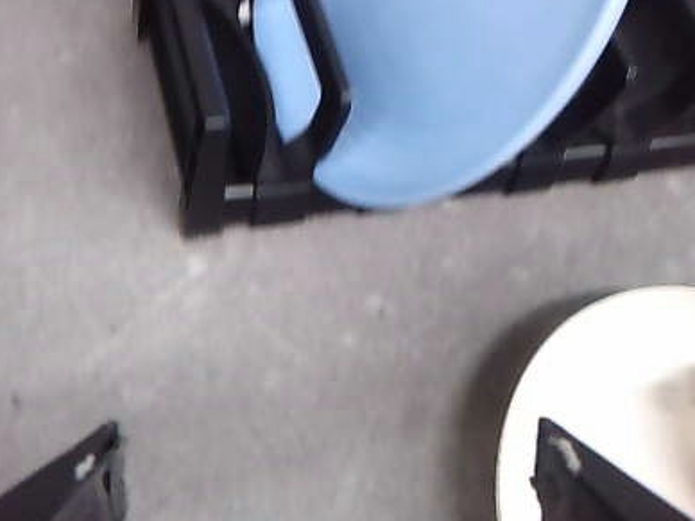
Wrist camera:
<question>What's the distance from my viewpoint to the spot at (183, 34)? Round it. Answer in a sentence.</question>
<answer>Along the camera's viewing axis, the spot at (183, 34) is 29 centimetres out.</answer>
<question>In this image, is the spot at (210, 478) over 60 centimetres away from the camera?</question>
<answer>no</answer>
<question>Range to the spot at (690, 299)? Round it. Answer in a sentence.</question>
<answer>The range from the camera to the spot at (690, 299) is 36 centimetres.</answer>
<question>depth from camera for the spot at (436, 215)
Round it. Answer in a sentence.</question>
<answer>The distance from the camera to the spot at (436, 215) comes out to 38 centimetres.</answer>
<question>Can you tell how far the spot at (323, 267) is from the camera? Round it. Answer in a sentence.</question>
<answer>The estimated depth of the spot at (323, 267) from the camera is 35 centimetres.</answer>
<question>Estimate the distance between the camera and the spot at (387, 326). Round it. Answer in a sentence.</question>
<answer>The depth of the spot at (387, 326) is 35 centimetres.</answer>
